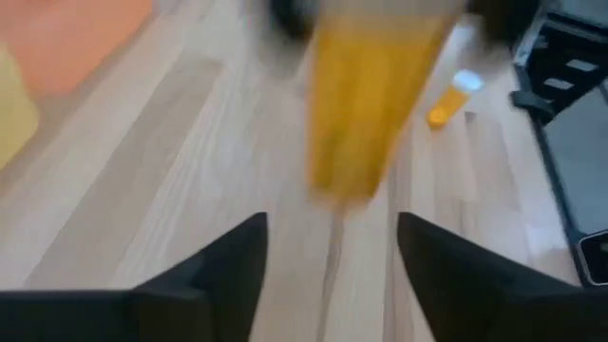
[request] What distance lies between the loose bottle at pixel x=446, y=99 and the tips of the gripper?
[reply] Around 10.5 inches.
